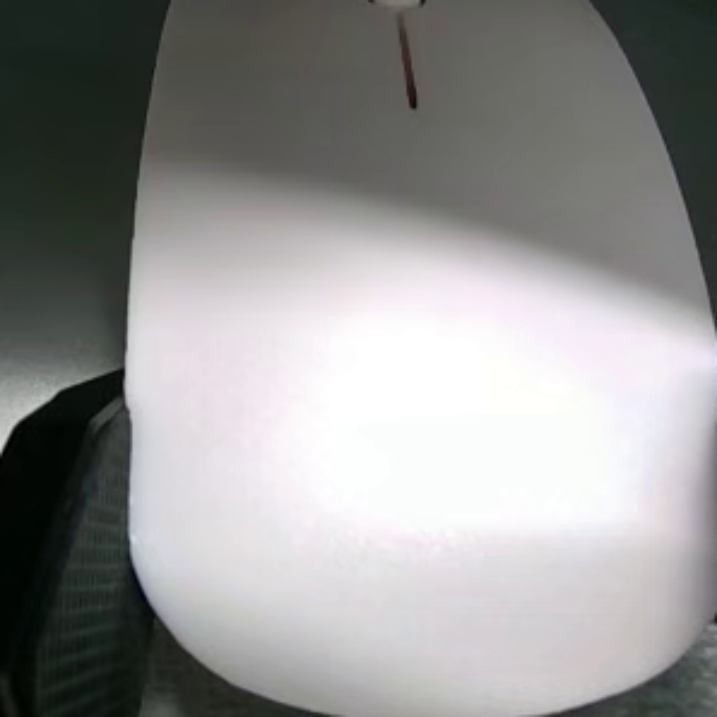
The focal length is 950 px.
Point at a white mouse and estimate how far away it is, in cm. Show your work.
Position in the image: (429, 383)
Edges: (128, 329), (713, 329)
Apparent span = 713 - 128 = 585 px
Real span ≈ 5.4 cm
Distance = focal length * real span / apparent span = 950 * 5.4 / 585 = 8.8 cm
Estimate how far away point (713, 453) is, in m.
0.09
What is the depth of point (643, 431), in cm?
8.4
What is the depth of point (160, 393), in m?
0.08
